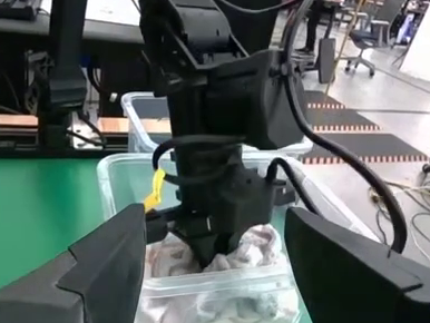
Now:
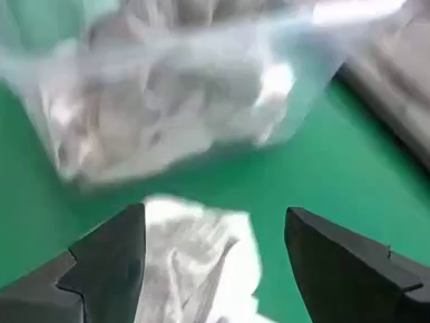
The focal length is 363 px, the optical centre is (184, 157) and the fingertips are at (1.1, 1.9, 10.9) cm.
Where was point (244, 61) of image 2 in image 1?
[271, 292]
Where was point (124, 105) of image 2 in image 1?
[183, 312]
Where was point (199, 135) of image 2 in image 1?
out of view
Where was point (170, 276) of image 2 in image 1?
out of view
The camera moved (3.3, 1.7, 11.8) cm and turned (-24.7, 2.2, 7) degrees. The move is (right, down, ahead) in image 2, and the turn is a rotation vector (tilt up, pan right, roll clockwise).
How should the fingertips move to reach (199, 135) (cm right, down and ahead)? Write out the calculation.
Same point in image 1: out of view, so can't triangulate
Depth by eye ≈ 26.7 cm
Right of the camera = (x - centre x) * depth / focal length = (199 - 184) * 26.7 / 363 = 1.1 cm
Down from the camera = (y - centre y) * depth / focal length = (135 - 157) * 26.7 / 363 = -1.6 cm
Offset = (right, down, depth) - fingertips = (1.1, -1.6, 26.7) - (1.1, 1.9, 10.9) = (0.0, -3.5, 15.8) cm
Would the fingertips close on that exact spot? no
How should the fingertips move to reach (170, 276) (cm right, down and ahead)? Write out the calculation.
Same point in image 1: out of view, so can't triangulate
Depth by eye ≈ 21.1 cm
Right of the camera = (x - centre x) * depth / focal length = (170 - 184) * 21.1 / 363 = -0.8 cm
Down from the camera = (y - centre y) * depth / focal length = (276 - 157) * 21.1 / 363 = 6.9 cm
Offset = (right, down, depth) - fingertips = (-0.8, 6.9, 21.1) - (1.1, 1.9, 10.9) = (-1.9, 5.0, 10.2) cm
Would the fingertips close on that exact spot? no
